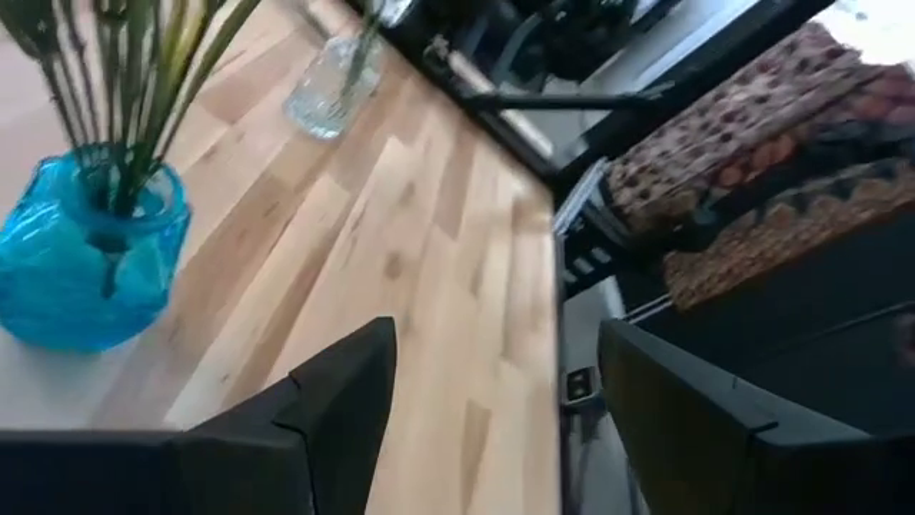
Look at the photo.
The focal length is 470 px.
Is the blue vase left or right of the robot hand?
left

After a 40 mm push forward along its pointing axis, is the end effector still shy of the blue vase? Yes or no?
yes

